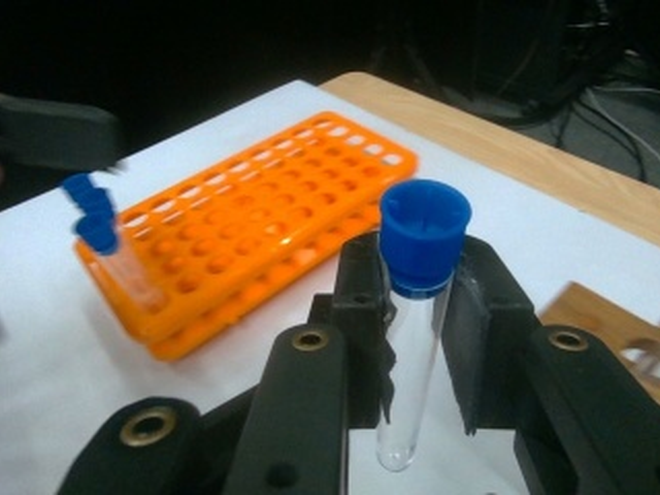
The blue cap at (423, 236) is how far from the camera? Reply in plain English. Estimated at 6.3cm.
What distance is the surface at (355, 147) from the camera at? Reply in plain English. 37.9cm or so.
Not the pixel distance, the real one: how far is the surface at (355, 147) from the blue cap at (423, 236)? Reply in plain English. I get 32.7cm.
Looking from the camera, how much further away is the surface at (588, 104) than the surface at (557, 353)? Reply in plain English. Something like 156.3cm.
how far away is the surface at (211, 291) from the camera in this shot
Reply in plain English. Close to 28.5cm.
